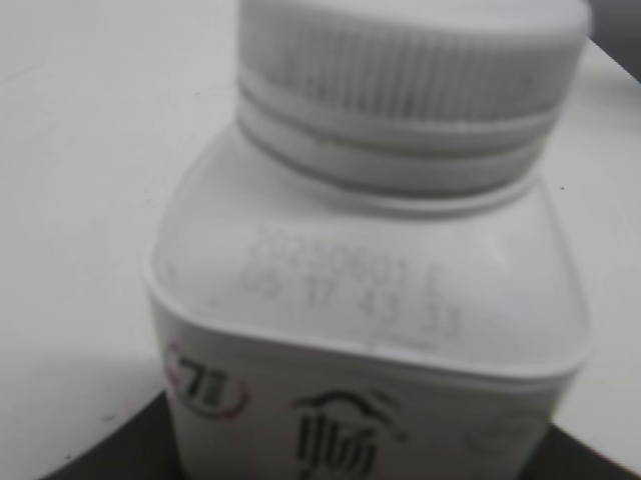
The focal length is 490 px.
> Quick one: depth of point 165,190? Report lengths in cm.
21.8 cm
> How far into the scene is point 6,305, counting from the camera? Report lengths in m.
0.158 m
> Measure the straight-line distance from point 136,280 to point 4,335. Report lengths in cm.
4.1 cm
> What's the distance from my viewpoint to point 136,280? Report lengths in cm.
17.3 cm
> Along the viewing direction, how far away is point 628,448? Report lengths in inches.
5.5 in
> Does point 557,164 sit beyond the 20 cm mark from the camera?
Yes
